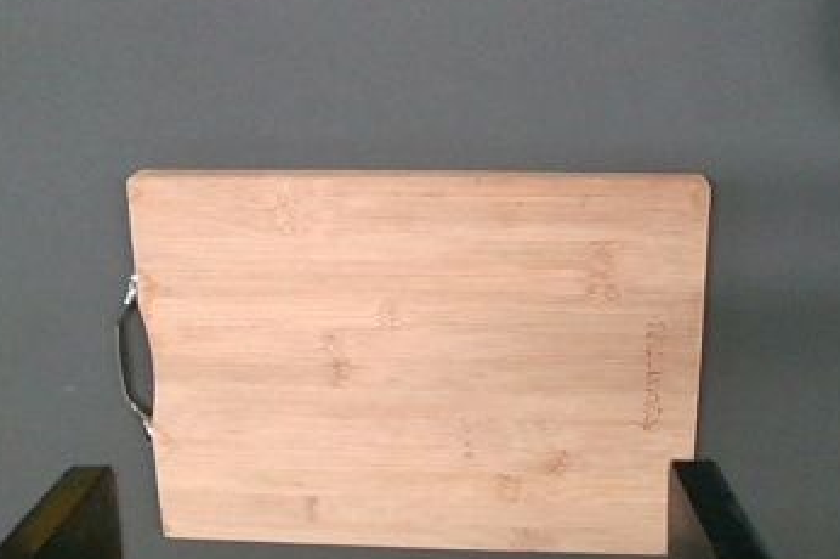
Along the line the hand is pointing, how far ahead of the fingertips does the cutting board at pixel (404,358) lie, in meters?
0.384

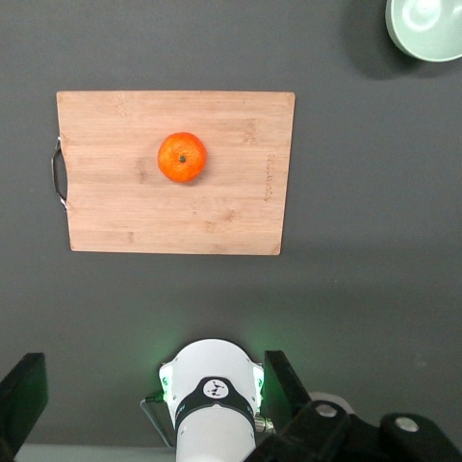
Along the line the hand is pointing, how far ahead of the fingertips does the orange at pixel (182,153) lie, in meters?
0.332

